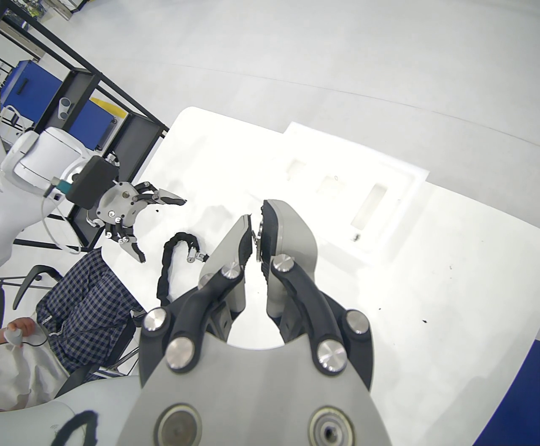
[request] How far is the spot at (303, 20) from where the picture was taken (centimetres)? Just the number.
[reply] 146
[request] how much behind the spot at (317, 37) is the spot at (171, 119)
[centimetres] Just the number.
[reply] 30
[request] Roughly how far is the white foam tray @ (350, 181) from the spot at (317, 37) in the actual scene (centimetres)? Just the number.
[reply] 155
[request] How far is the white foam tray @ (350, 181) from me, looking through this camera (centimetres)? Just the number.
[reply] 41
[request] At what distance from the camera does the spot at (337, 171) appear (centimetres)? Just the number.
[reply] 42
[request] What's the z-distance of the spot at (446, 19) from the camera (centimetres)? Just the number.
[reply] 107
